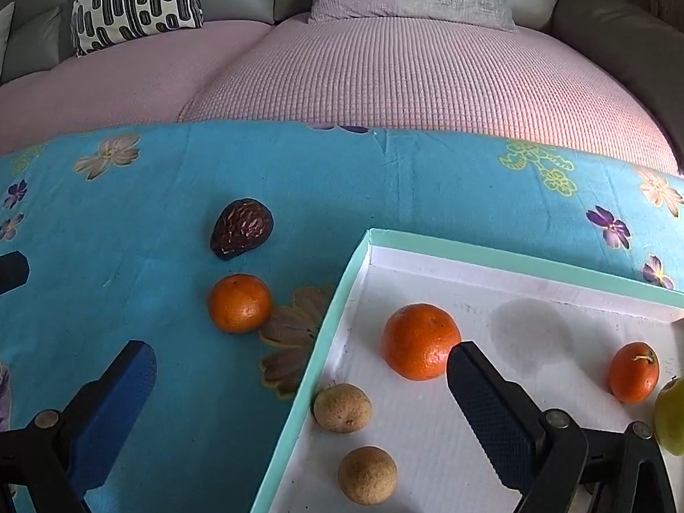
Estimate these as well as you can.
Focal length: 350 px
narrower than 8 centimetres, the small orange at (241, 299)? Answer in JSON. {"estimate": true}
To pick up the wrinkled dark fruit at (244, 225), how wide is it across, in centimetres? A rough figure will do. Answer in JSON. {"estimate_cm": 4}
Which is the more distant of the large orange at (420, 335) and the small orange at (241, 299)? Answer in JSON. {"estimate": "small orange"}
